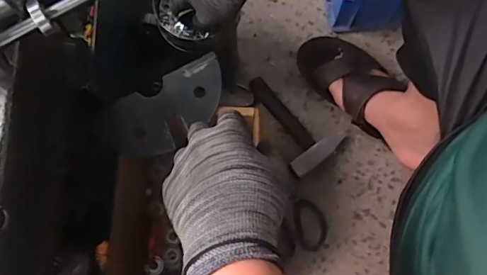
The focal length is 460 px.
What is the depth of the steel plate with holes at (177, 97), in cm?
62.5
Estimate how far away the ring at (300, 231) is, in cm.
79.7
